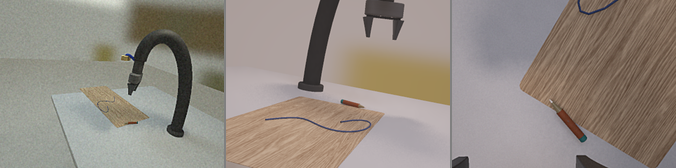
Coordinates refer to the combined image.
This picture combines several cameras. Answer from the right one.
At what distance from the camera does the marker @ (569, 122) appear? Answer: 34.4 centimeters
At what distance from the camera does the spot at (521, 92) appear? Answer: 34.9 centimeters
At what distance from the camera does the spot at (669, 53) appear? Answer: 35.8 centimeters
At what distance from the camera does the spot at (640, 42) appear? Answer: 35.4 centimeters
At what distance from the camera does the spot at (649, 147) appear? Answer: 36.8 centimeters
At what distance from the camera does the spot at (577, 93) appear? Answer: 35.4 centimeters
